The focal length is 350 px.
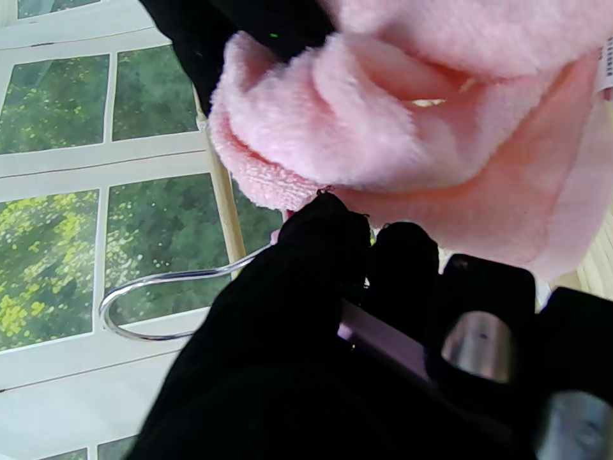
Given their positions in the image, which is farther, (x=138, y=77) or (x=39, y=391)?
(x=138, y=77)

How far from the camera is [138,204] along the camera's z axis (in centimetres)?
56.8

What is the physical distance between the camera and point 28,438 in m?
0.465

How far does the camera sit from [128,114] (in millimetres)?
623

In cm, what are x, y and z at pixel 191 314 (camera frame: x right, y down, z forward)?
(-16.5, 12.3, 52.1)

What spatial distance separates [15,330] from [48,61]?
1.525 ft

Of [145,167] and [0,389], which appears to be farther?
[145,167]

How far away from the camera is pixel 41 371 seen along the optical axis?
1.589 feet

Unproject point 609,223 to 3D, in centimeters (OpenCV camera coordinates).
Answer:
(26.6, -0.6, 28.4)

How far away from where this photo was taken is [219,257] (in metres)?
0.544

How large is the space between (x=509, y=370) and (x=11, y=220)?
0.672m

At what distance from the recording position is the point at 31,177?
571 millimetres

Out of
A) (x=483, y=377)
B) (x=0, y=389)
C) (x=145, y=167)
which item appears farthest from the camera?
(x=145, y=167)

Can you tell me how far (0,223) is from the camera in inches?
21.34

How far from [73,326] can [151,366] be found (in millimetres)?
121

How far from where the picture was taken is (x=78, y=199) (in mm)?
562

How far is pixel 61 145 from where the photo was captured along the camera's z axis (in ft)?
1.950

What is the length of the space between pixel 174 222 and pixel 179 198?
0.131 ft

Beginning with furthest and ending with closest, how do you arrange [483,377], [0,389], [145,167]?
1. [145,167]
2. [0,389]
3. [483,377]

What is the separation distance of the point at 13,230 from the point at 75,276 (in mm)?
117

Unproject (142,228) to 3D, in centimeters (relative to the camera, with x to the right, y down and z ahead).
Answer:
(-25.0, -0.3, 55.6)

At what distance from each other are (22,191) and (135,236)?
18.5cm
